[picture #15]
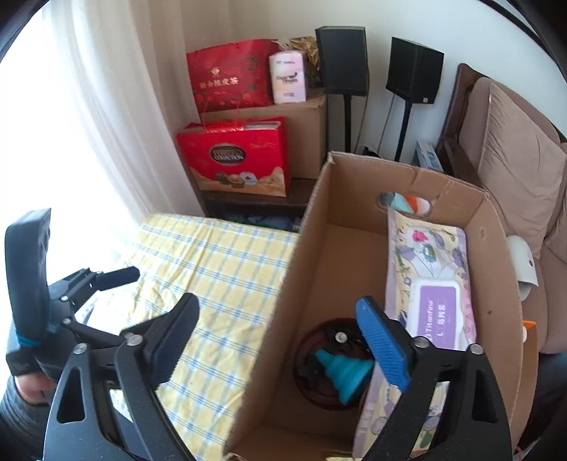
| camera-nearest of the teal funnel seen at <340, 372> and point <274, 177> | the teal funnel seen at <340, 372> |
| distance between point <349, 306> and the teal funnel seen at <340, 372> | 10.7 cm |
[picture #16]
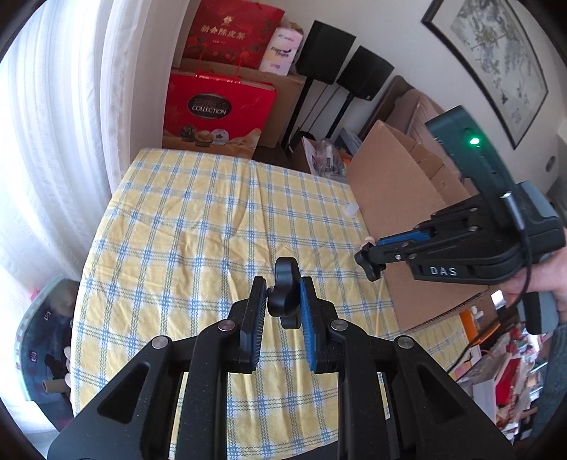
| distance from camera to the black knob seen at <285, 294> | 11.1 cm |
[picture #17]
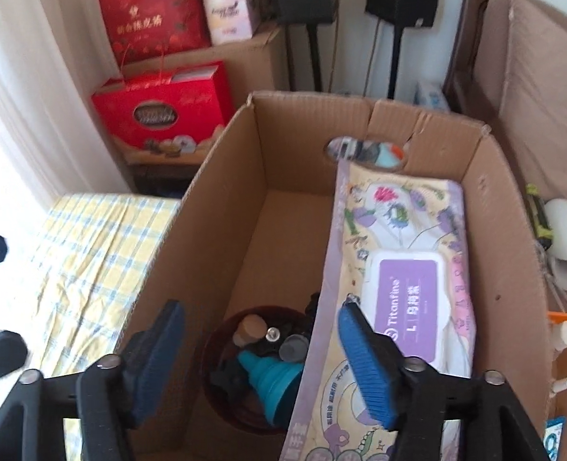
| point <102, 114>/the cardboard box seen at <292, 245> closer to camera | the cardboard box seen at <292, 245> |
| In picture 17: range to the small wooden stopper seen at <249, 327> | 24.5 cm |
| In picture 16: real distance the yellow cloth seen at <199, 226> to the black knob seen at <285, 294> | 16.7 cm |
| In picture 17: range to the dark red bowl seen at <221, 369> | 23.3 cm |
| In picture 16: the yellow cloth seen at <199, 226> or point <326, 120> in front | the yellow cloth seen at <199, 226> |
